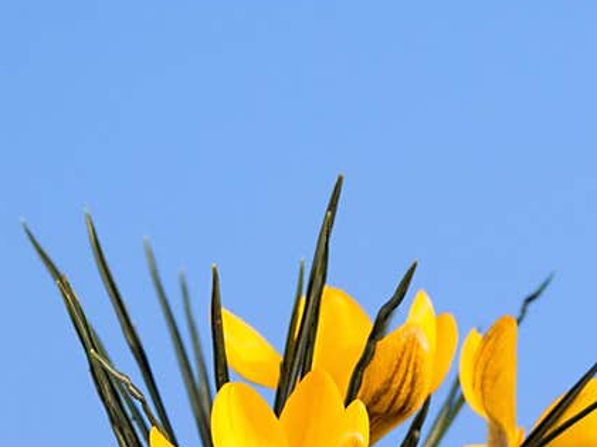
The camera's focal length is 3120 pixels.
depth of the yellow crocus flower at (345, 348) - 49.2 cm
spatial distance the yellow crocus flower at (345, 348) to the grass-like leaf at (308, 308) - 0.9 cm
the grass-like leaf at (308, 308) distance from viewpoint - 49.1 cm
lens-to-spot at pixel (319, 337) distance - 49.3 cm
